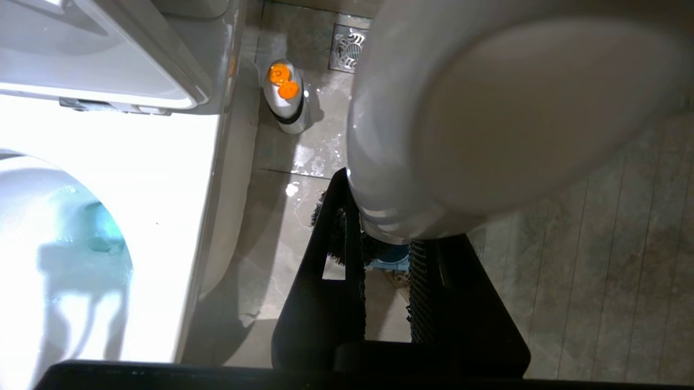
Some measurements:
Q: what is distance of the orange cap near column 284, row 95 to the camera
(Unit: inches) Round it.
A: 20 inches
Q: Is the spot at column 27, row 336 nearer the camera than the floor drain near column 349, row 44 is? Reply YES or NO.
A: YES
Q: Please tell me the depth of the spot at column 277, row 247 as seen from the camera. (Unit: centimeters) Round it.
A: 77 centimeters
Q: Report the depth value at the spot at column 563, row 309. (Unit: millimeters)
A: 802 millimeters
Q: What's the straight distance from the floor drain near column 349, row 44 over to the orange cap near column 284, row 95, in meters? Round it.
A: 0.36 meters
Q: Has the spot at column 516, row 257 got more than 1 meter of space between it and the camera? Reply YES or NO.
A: NO
